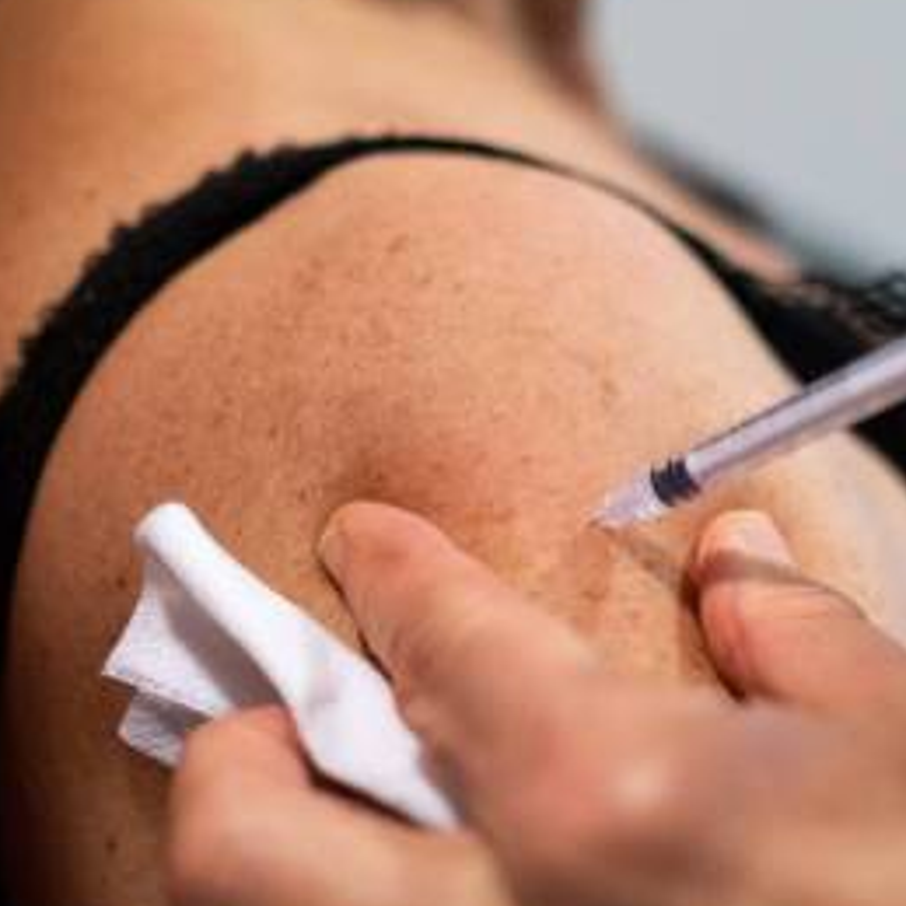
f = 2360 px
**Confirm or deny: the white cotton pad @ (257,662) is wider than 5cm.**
no

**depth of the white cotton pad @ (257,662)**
33.7cm

